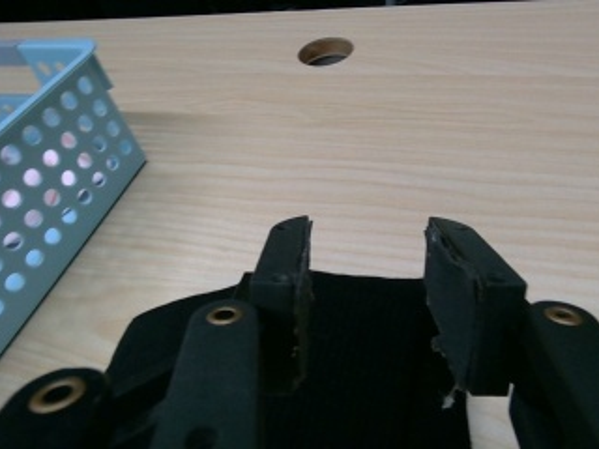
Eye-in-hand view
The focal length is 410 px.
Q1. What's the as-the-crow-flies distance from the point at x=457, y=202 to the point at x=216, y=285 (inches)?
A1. 5.5 inches

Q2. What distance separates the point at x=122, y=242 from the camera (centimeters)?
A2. 25.6 centimeters

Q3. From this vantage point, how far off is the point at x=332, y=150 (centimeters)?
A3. 27.0 centimeters

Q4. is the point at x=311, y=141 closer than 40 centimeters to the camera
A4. Yes

